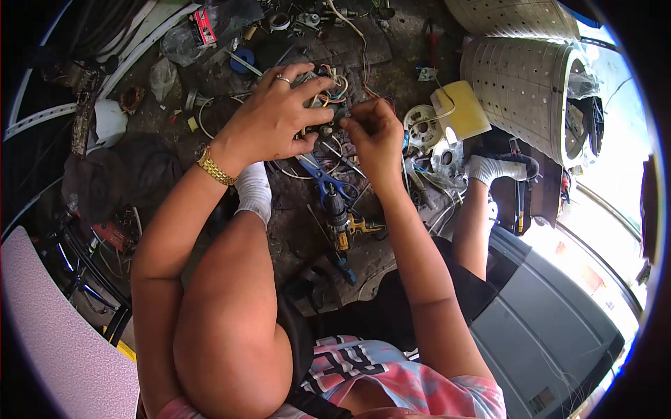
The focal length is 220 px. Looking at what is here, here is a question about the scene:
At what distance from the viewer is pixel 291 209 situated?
1.817 feet

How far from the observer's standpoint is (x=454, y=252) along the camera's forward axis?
0.448 meters

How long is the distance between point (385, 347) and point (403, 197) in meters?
0.215

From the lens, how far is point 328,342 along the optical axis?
32.4 cm

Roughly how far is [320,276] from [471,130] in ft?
1.891

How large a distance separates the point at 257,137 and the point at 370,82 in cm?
36.5

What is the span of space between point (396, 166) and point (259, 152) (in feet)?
0.552

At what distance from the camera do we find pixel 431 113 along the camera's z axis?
0.481 m

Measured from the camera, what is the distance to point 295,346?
0.216 meters

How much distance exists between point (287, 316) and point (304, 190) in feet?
1.114

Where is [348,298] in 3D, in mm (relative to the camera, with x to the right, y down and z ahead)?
(76, 328, 750)

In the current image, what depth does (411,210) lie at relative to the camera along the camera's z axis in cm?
27.6

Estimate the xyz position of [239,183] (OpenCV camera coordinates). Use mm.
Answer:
(-199, -59, 456)

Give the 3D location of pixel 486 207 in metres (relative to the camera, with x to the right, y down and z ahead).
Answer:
(0.429, -0.008, 0.470)

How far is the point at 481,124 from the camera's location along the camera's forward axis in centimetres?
37.5

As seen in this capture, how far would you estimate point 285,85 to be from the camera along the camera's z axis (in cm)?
21.5

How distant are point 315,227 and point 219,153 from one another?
39.7cm

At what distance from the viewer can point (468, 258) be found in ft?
1.329
